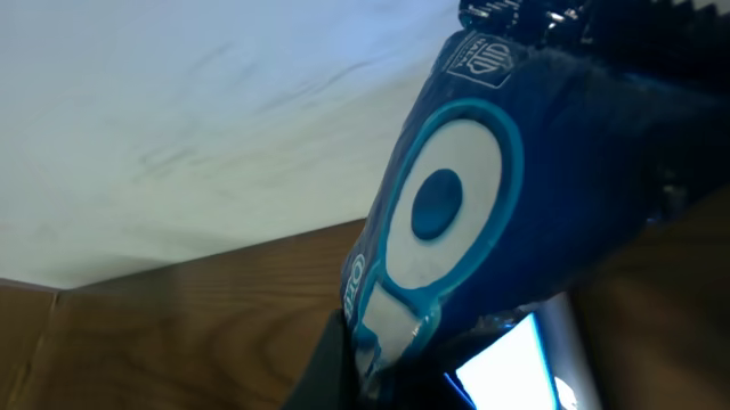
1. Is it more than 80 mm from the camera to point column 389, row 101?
yes
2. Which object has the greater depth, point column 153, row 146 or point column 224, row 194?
point column 224, row 194
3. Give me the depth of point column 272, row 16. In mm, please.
134 mm
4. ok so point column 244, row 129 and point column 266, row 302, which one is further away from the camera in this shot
point column 266, row 302
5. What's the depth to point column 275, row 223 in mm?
314 mm
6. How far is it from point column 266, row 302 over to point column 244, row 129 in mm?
199 mm
